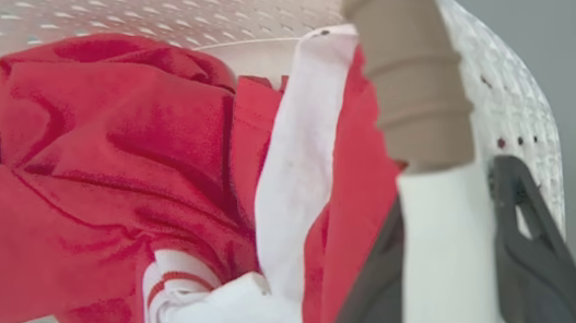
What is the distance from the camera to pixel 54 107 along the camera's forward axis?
233mm

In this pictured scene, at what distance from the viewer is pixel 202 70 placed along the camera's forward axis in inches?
9.58

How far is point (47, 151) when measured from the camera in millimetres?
219

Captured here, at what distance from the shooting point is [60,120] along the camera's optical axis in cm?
23.2

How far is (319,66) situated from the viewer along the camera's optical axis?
194mm

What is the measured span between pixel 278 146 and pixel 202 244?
0.164 feet

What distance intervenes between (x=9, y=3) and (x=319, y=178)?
14.6 cm

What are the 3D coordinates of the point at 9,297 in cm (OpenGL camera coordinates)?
(-9.9, -5.0, -23.5)

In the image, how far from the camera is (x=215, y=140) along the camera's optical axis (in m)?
0.23

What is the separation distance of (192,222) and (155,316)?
0.04m

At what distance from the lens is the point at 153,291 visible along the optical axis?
0.711 ft

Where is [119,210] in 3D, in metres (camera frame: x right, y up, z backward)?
(-0.056, -0.017, -0.213)

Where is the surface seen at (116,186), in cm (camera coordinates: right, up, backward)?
(-5.9, -0.8, -21.9)

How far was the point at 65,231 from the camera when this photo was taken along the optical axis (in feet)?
0.72

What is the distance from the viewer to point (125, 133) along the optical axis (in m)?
0.22
